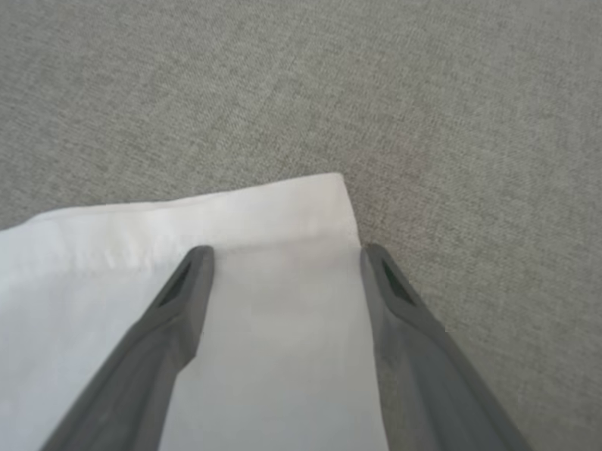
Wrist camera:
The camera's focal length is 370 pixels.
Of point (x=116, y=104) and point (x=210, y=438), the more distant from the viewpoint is point (x=116, y=104).
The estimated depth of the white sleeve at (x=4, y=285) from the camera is 0.10 m.
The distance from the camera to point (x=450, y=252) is 0.10 m.
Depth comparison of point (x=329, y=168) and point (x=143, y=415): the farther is point (x=329, y=168).
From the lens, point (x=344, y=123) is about 0.11 m away.
